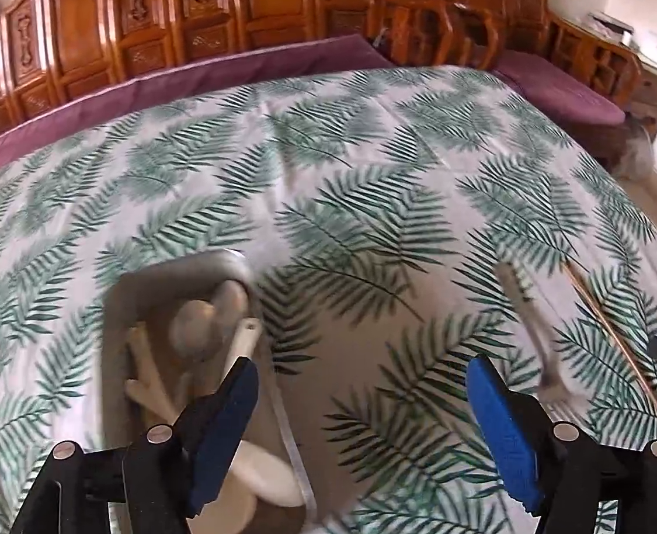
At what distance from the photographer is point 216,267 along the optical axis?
271mm

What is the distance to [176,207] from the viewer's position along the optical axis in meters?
0.378

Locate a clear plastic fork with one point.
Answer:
[534, 334]

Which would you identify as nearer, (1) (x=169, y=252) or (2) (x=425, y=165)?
(1) (x=169, y=252)

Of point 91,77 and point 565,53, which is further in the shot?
point 565,53

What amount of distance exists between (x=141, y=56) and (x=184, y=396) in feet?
3.962

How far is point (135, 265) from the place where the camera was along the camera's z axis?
0.328 metres

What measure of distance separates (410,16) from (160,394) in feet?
3.312

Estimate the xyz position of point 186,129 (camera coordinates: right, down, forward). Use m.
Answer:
(-0.220, -0.205, 0.488)

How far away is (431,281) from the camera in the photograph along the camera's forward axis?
0.311 metres

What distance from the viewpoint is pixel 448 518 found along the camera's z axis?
0.188 meters

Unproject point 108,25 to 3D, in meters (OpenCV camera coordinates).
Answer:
(-0.775, -0.809, 0.843)

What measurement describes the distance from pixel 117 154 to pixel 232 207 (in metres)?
0.260

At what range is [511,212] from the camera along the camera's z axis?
36.9cm

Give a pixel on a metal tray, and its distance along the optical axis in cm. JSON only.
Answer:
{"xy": [131, 303], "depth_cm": 26.7}

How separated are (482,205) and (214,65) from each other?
957 millimetres

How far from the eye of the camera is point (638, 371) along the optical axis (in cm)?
23.8

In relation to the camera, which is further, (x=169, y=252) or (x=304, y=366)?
(x=169, y=252)

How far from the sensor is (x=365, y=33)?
1072 millimetres
